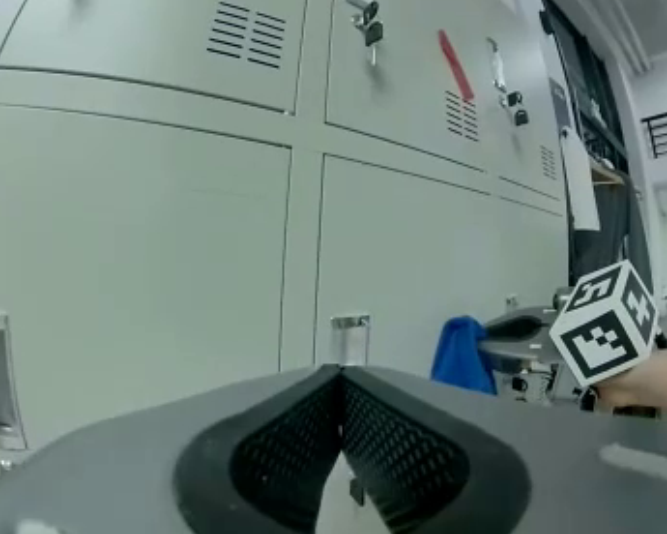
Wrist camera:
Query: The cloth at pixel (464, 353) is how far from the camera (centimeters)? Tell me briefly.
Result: It's roughly 32.0 centimeters from the lens.
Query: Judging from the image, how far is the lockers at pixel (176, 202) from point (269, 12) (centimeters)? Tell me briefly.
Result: That's roughly 20.1 centimeters.
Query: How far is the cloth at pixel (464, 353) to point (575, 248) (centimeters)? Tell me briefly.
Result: Roughly 124.6 centimeters.
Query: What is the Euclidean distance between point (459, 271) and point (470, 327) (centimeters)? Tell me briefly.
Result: It comes to 6.8 centimeters.
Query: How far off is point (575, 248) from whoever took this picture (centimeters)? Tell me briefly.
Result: About 110.9 centimeters.
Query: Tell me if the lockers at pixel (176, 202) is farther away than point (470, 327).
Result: No.
